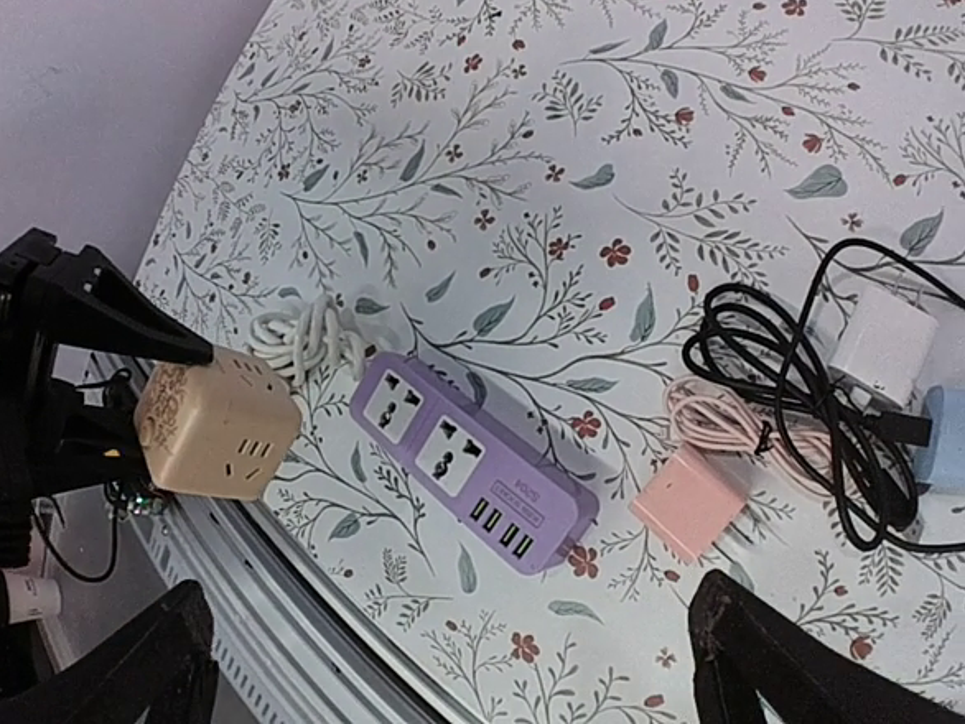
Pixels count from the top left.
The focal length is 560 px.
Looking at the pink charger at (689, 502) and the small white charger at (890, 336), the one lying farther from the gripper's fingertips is the small white charger.
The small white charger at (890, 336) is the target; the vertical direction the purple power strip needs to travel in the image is up.
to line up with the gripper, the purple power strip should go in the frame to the left.
